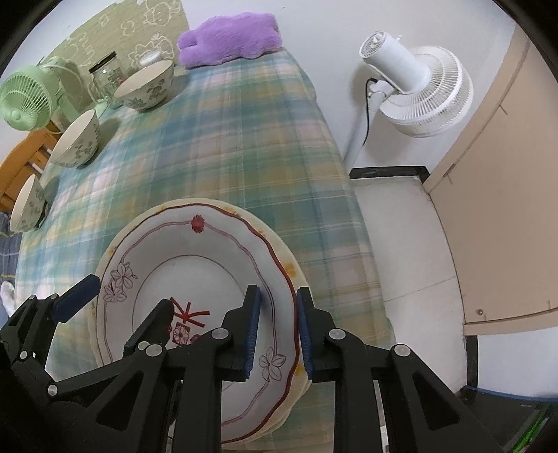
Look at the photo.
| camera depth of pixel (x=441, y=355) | 0.71 meters |
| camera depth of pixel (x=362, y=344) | 0.07 meters |
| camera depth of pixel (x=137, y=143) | 0.26 meters |
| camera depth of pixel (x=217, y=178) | 0.22 meters |
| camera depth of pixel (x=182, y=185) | 0.22 meters |
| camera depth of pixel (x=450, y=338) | 0.74 meters |
